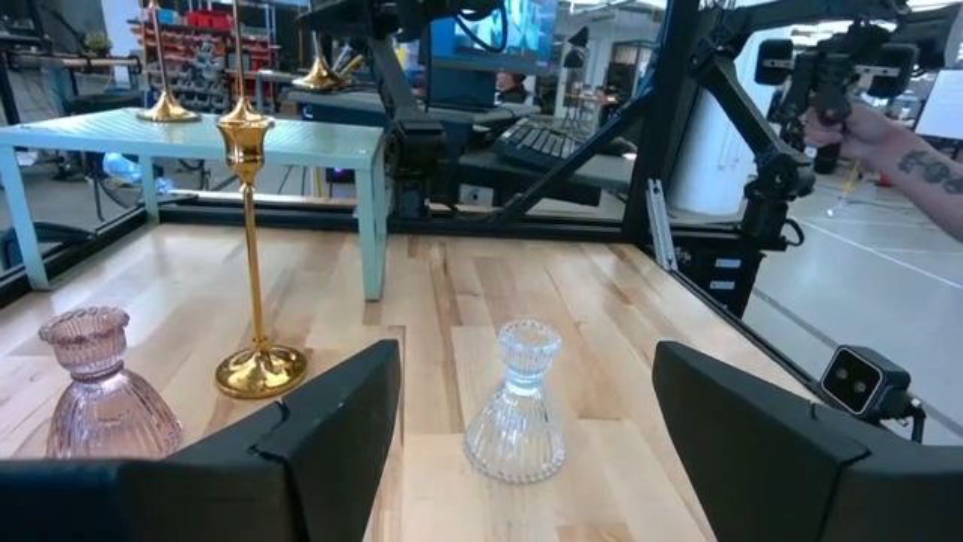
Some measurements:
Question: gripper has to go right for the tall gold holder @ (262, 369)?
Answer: No

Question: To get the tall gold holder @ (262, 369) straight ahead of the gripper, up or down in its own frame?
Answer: Down

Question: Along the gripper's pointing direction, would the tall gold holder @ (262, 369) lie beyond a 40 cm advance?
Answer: No

